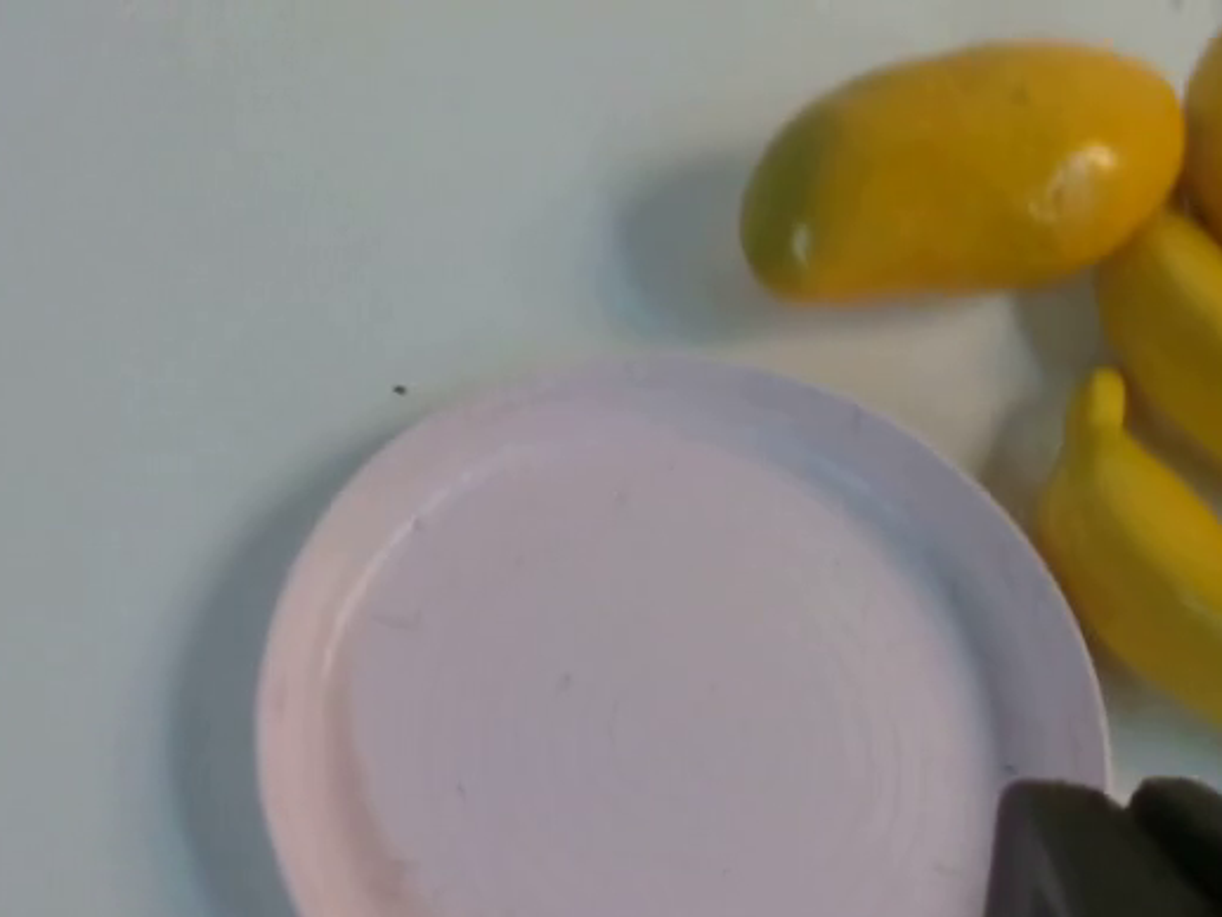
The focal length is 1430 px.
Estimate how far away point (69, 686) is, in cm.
31.6
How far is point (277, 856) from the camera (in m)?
0.29
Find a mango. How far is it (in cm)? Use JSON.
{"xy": [965, 166], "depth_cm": 34.1}
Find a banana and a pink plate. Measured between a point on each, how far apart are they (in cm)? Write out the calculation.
Banana: pixel (1178, 594), depth ≈ 32.4 cm
Pink plate: pixel (670, 736), depth ≈ 32.2 cm
Difference across the image ≈ 11.8 cm
Depth difference = 32.4 - 32.2 = 0.2 cm
Straight-line distance = √(difference across the image² + depth difference²) = √(11.8² + 0.2²) = 11.8 cm
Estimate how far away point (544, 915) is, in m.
0.30
